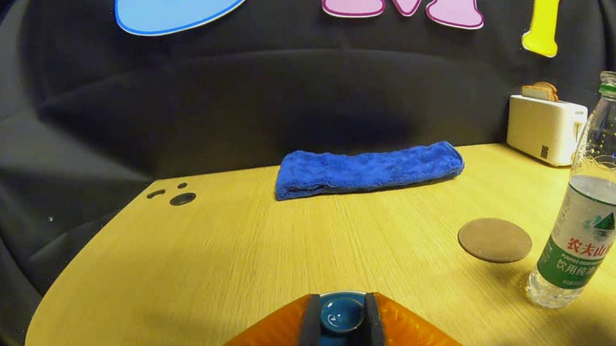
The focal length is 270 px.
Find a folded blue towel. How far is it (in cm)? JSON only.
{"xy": [370, 168], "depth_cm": 49.0}
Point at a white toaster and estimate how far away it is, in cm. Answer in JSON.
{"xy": [545, 125], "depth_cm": 45.0}
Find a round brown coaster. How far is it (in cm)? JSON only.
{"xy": [494, 240], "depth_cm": 27.1}
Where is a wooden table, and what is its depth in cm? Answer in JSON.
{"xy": [236, 250], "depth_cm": 30.7}
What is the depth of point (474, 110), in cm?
55.0
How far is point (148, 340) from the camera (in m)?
0.159
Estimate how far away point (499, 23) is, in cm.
42.1
